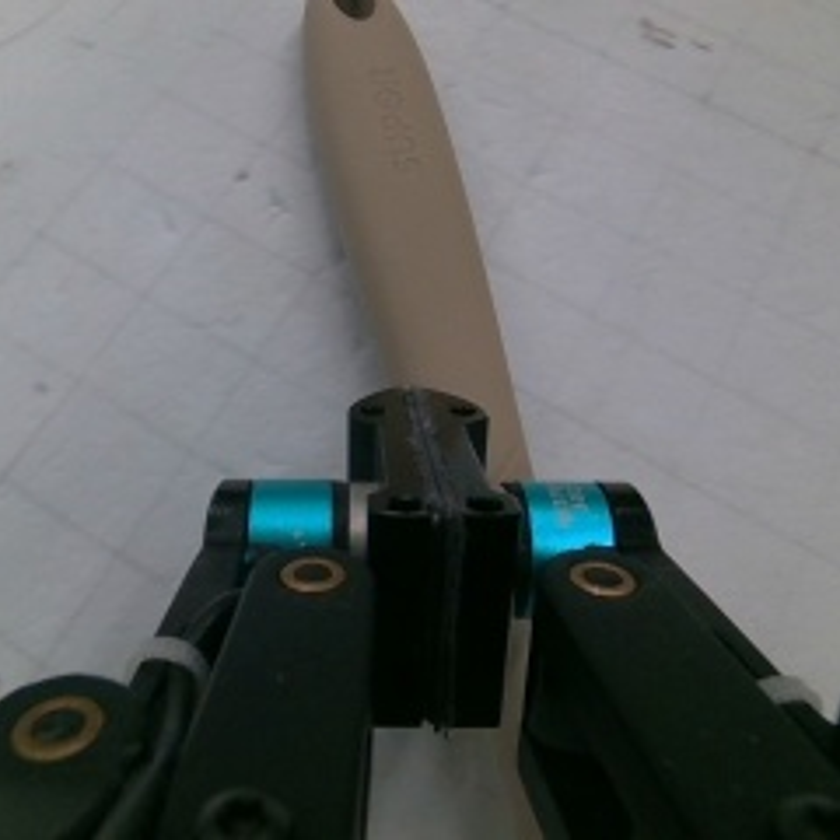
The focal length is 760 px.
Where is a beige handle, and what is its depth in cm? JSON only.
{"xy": [393, 183], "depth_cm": 11.5}
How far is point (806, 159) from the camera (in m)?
0.151
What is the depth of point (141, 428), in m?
0.124
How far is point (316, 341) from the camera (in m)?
0.131
